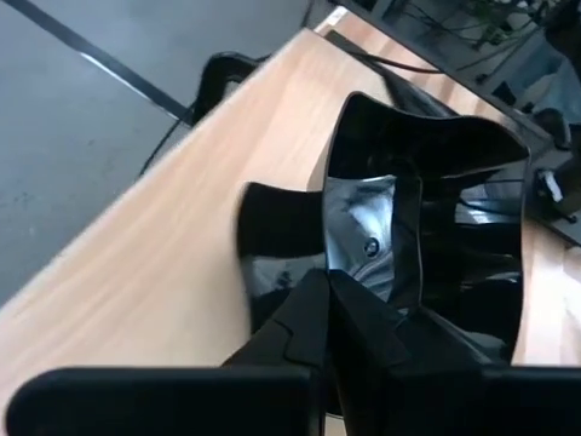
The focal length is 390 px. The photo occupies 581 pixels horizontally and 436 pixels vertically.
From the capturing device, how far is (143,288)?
0.517ft

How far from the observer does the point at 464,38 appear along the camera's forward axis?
2.374 m

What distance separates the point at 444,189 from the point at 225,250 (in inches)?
3.78

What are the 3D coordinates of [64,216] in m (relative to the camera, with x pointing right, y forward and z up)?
(-0.640, 1.107, 0.005)

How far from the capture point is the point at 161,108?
56.04 inches

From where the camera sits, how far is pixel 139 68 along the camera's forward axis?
148.9 centimetres

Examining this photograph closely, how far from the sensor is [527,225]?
49.5 centimetres

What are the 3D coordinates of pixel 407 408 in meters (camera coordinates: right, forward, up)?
(0.016, 0.051, -0.025)

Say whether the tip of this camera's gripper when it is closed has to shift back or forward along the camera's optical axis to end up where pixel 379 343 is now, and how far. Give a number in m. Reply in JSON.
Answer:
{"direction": "back", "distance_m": 0.043}

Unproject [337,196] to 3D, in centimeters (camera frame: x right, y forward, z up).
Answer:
(1.6, 13.4, 0.7)

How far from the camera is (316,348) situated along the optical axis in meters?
0.064

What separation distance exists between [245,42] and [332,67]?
1.661 metres

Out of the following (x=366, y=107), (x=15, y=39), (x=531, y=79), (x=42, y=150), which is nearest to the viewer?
(x=366, y=107)

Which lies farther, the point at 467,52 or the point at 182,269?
the point at 467,52

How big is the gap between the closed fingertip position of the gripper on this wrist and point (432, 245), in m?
0.050

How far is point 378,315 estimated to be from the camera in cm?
7.7

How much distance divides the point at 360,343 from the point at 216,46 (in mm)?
1824

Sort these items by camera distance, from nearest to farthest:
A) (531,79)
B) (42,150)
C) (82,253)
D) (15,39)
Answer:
(82,253) < (42,150) < (15,39) < (531,79)

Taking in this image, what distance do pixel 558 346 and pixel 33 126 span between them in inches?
55.62

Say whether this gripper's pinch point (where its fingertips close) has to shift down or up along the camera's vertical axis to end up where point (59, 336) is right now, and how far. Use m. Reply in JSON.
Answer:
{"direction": "down", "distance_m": 0.022}

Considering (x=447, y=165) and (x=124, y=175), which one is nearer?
(x=447, y=165)

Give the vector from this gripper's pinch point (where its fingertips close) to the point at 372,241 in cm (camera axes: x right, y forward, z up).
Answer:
(1.7, 2.5, 1.2)

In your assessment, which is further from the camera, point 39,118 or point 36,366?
point 39,118

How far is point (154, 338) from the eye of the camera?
15.0 centimetres

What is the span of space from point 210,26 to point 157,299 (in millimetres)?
1855

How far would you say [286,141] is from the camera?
0.737ft

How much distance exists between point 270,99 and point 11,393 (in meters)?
0.188
